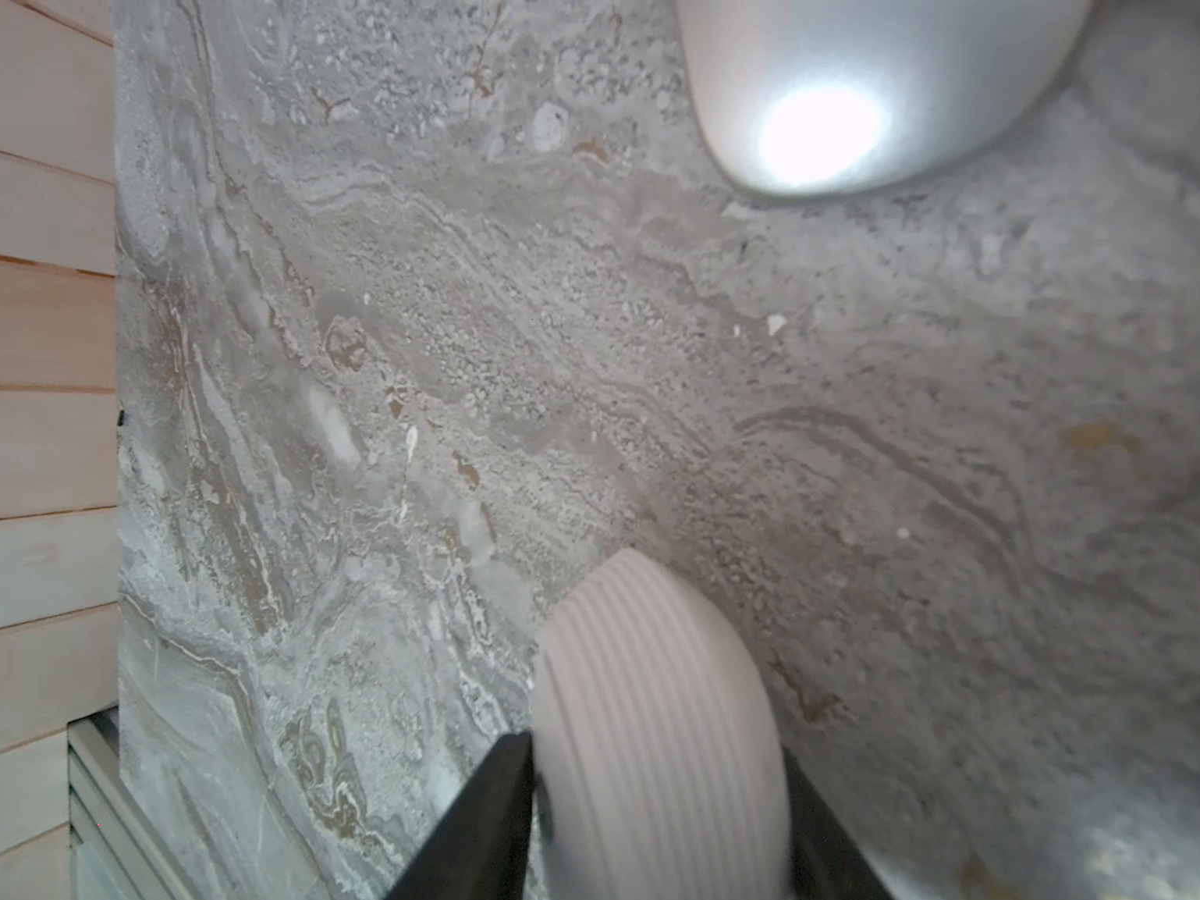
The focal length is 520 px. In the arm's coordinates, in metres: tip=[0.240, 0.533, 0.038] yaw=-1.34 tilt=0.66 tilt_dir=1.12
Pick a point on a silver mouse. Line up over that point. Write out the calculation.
Silver mouse: at (879, 88)
Going straight down, the gripper lands at: (644, 760)
Gap right in the picture ≈ 0.035 m
Gap up in the picture ≈ 0.103 m
Picture right, in the arm's axes = (cos(yaw), sin(yaw)) = (cos(-1.34), sin(-1.34)) = (0.229, -0.973)
Picture up, in the arm's axes = (-sin(yaw), cos(yaw)) = (0.973, 0.229)
Move = gap right * picture right + gap up * picture up = 0.035 * (0.229, -0.973) + 0.103 * (0.973, 0.229) = (0.108, -0.010) m
Goal = tip + move = (0.240, 0.533) + (0.108, -0.010) = (0.348, 0.523) m
Length of the move = sqrt(0.108^2 + (-0.010)^2) = 0.108 m
Lined up before moving (within 0.02 m)? 0.108 >= 0.02, so no
